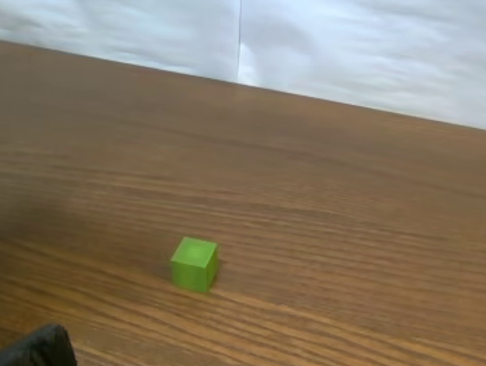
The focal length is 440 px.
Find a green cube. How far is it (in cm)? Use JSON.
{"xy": [196, 256], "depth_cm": 32.0}
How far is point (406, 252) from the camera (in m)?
0.386
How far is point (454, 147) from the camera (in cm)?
55.5
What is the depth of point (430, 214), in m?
0.434
